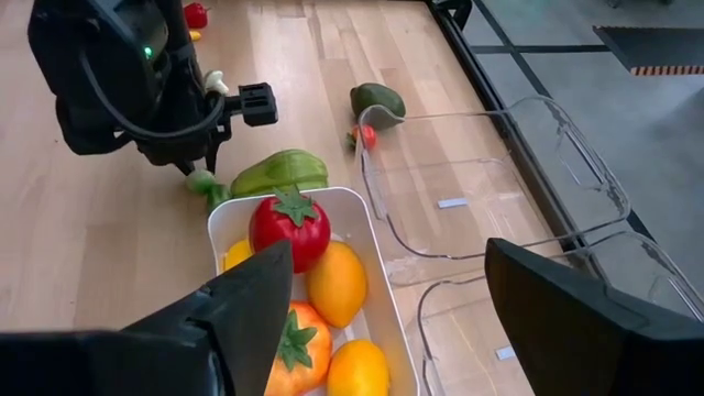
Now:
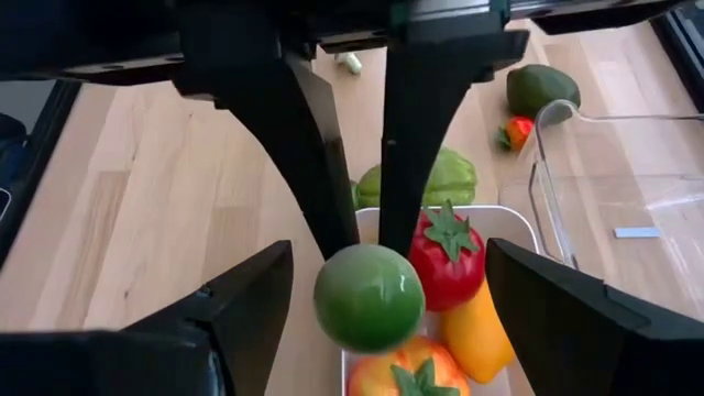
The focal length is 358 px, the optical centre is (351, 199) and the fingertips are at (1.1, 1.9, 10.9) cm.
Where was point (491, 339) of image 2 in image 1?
[342, 288]
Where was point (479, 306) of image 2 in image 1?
[328, 262]
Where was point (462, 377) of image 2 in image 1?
[323, 324]
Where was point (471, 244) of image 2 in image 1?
[313, 213]
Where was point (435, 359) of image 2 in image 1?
[297, 310]
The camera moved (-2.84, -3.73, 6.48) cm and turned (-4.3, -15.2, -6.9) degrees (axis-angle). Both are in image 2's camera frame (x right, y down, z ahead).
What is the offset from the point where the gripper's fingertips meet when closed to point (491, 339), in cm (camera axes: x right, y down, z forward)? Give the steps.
In image 1: (342, 288)
Lens distortion: small
Corrected for the turn = (342, 288) rotated by (4.3, 15.2, 6.9) degrees = (429, 266)
Parallax in y = 266 − 339 = -73 px
Pixels from centre = 266 − 199 = 67 px
Depth = (focal length × move down − pixels from centre × move ahead) / parallax = (358 × (-3.73) − 67 × 6.48) / (-73) = (-1335.34 − 434.16) / (-73) = -1769.5 / (-73) = 24.2 cm
Right of the camera = (x − centre x) × depth / focal length = (491 − 351) × 24.2 / 358 = 9.5 cm
Down from the camera = (y − centre y) × depth / focal length = (339 − 199) × 24.2 / 358 = 9.5 cm
Offset = (right, down, depth) − fingertips = (9.5, 9.5, 24.2) − (1.1, 1.9, 10.9) = (8.4, 7.6, 13.3) cm
Between the fingers? no
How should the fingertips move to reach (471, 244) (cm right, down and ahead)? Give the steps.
In image 1: (313, 213)
Lens distortion: small
Corrected for the turn = (313, 213) rotated by (4.3, 15.2, 6.9) degrees = (409, 187)
Parallax in x = 409 − 471 = -62 px
Pixels from centre = 409 − 351 = 58 px
Depth = (focal length × move right − pixels from centre × move ahead) / parallax = (358 × (-2.84) − 58 × 6.48) / (-62) = (-1016.72 − 375.84) / (-62) = -1392.56 / (-62) = 22.5 cm
Right of the camera = (x − centre x) × depth / focal length = (471 − 351) × 22.5 / 358 = 7.5 cm
Down from the camera = (y − centre y) × depth / focal length = (244 − 199) × 22.5 / 358 = 2.8 cm
Offset = (right, down, depth) − fingertips = (7.5, 2.8, 22.5) − (1.1, 1.9, 10.9) = (6.4, 0.9, 11.6) cm
Between the fingers? no
